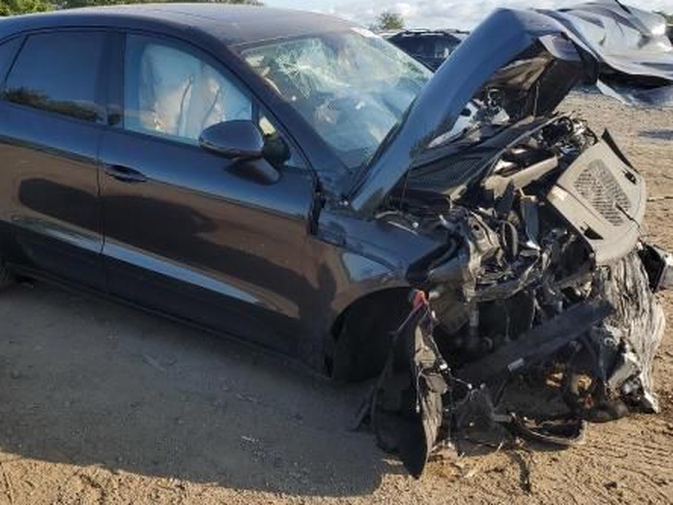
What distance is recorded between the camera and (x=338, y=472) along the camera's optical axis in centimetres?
314

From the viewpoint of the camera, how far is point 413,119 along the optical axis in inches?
119

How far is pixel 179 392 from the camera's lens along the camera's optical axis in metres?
3.67

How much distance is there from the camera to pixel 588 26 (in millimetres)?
3277

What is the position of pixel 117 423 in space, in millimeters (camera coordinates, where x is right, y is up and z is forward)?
(-1007, -787, 3403)

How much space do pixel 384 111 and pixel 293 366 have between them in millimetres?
1346

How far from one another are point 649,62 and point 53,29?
3117 millimetres

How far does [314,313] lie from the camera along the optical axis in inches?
131

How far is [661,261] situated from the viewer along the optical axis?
12.7 ft

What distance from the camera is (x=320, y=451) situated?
3268 millimetres

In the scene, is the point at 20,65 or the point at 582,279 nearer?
the point at 582,279

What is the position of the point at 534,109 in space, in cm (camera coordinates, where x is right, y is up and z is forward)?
(104, 75, 398)

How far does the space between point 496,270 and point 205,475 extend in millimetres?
1461

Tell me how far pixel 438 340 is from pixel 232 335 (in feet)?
3.27

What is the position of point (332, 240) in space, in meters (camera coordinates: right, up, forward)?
(-0.02, 0.05, 3.21)

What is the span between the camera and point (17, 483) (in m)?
2.98

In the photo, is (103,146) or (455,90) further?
(103,146)

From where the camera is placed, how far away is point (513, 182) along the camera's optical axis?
3251 mm

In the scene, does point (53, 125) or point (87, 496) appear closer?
point (87, 496)

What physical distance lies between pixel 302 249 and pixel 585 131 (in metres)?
1.74

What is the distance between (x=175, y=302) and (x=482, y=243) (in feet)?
5.32
